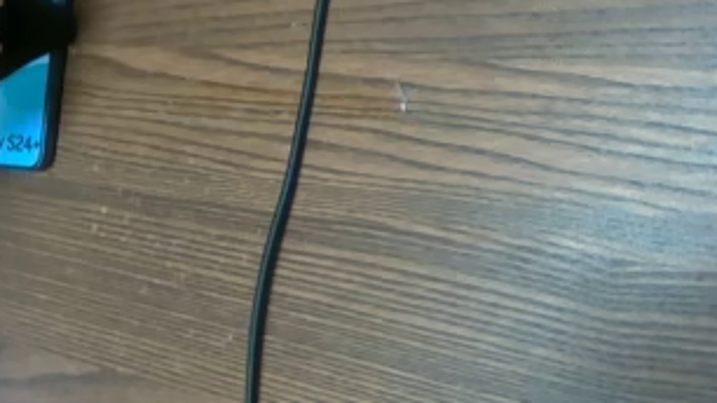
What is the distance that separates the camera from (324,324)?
13.15 inches

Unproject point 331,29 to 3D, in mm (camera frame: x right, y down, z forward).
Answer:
(-12, -77, 339)

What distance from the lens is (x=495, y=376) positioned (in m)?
0.300

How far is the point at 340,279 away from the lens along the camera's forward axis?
33.2 cm

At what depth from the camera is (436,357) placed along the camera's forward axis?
311 millimetres

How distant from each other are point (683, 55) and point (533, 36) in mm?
57

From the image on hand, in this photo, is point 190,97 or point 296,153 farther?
point 190,97

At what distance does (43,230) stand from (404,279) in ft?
0.689

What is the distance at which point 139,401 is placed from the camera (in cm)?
37.6

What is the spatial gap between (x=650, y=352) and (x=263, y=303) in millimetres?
166

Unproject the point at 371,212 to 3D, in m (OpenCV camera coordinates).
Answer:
(0.006, 0.004, 0.327)

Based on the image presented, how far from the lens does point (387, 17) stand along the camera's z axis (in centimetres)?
32.7

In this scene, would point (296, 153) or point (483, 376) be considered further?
point (296, 153)

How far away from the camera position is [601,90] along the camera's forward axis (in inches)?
11.30

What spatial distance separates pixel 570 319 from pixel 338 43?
154 mm

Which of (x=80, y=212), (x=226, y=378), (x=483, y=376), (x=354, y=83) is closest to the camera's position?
(x=483, y=376)

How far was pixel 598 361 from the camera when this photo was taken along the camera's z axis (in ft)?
0.930

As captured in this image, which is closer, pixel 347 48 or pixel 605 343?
pixel 605 343

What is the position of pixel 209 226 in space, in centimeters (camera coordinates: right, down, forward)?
(-7.0, 1.2, 36.3)

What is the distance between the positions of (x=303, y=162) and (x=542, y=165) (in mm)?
107

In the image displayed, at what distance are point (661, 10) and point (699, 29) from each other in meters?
0.015

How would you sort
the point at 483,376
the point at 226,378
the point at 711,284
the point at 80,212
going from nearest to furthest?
the point at 711,284 → the point at 483,376 → the point at 226,378 → the point at 80,212

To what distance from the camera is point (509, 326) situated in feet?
0.980
